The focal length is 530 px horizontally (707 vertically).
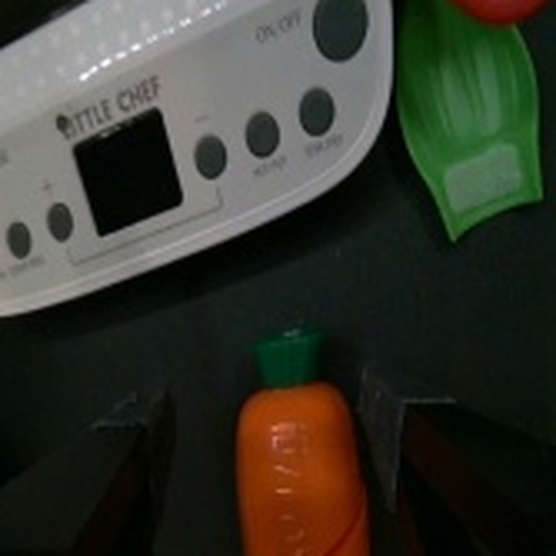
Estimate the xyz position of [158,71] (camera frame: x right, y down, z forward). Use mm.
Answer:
(-31, -39, 134)

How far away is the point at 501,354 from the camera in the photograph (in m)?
0.156

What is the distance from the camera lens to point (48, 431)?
0.590 feet

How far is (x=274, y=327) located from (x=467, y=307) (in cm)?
5.7

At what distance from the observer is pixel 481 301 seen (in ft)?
0.512

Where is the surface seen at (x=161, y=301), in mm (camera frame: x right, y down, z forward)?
(-38, 6, 170)

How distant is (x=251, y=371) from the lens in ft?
0.545

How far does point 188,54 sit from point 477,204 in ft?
0.277

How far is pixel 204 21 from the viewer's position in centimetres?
13.1

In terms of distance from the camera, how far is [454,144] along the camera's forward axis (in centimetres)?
15.0

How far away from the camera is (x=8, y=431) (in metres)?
0.183

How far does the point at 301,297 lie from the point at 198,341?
1.39 inches

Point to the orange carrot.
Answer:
(301, 531)

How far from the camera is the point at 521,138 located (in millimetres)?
148
